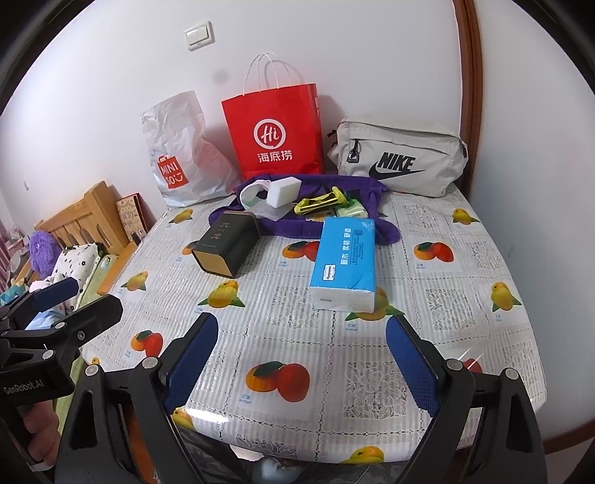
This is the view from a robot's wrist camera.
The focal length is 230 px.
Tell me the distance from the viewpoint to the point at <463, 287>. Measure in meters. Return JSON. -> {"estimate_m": 0.314}
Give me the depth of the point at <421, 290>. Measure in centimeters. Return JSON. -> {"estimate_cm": 32.6}
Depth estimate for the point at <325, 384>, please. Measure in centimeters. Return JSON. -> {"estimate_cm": 24.8}
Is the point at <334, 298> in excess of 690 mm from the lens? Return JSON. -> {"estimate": false}
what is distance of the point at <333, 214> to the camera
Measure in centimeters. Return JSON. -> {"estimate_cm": 48.6}
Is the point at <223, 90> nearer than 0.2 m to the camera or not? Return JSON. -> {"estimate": false}
